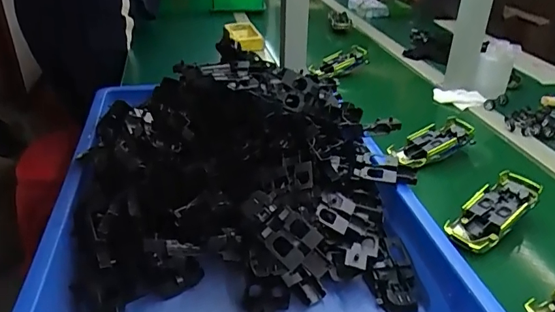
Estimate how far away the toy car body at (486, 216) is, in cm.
56.0
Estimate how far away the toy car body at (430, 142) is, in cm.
71.0
